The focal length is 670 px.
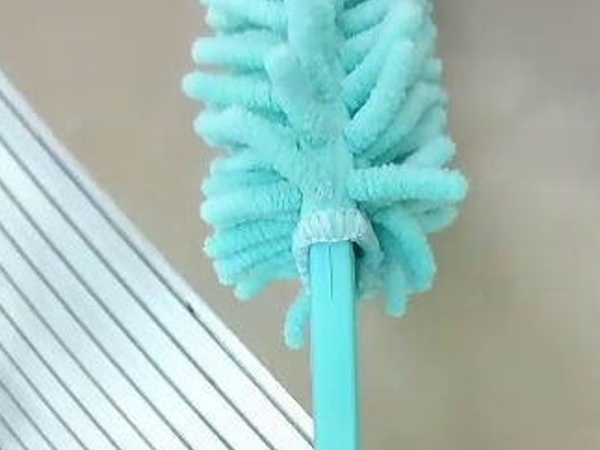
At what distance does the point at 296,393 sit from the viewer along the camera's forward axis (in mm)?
376

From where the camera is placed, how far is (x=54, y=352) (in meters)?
0.58

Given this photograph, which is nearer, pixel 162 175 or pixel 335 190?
pixel 335 190

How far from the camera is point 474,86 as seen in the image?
0.34m

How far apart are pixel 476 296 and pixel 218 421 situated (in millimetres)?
283

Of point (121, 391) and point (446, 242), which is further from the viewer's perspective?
point (121, 391)

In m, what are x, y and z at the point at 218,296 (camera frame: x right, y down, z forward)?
(-0.047, 0.041, 0.385)

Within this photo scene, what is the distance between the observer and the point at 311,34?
0.13m

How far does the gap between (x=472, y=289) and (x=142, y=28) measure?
24.4 centimetres

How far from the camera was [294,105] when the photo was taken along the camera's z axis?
132 mm

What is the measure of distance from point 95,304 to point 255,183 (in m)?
0.46

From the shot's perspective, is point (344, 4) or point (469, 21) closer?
point (344, 4)

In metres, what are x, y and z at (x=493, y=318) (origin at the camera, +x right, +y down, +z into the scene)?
(0.103, 0.048, 0.344)

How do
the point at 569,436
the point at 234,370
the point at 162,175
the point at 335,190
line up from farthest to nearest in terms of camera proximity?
the point at 234,370 → the point at 162,175 → the point at 569,436 → the point at 335,190

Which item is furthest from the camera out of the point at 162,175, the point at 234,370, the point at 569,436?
the point at 234,370

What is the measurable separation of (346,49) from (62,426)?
0.55 meters

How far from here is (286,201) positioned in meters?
0.14

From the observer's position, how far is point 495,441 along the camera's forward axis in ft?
1.14

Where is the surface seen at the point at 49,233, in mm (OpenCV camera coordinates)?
(-225, 3, 575)

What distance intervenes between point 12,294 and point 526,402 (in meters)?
0.47

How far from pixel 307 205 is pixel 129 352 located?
18.36 inches

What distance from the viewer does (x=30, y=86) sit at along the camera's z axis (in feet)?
1.35

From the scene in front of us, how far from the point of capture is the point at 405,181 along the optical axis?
132 mm
